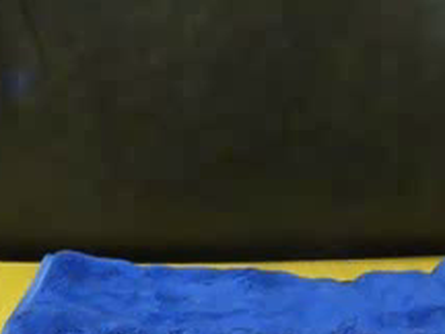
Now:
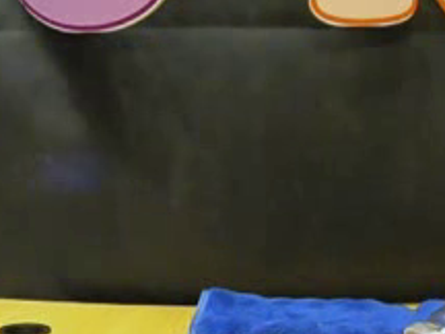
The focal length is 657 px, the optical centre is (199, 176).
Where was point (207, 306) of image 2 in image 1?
[46, 280]
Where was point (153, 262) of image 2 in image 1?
[8, 205]
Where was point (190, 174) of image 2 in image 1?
[41, 90]
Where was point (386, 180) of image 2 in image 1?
[311, 94]
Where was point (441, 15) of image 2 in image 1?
out of view
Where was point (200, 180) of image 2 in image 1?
[55, 98]
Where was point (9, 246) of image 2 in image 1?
out of view
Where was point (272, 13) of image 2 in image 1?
out of view
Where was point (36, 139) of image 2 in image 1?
out of view
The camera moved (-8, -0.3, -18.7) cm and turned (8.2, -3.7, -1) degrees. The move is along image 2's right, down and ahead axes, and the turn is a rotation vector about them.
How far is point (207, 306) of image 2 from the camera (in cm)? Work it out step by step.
Match in image 1: (46, 280)
Lens distortion: too large to triangulate
Estimated depth ≈ 58.2 cm
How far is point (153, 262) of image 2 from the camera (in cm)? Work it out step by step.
Match in image 1: (8, 205)
Lens distortion: too large to triangulate
Estimated depth ≈ 72.5 cm
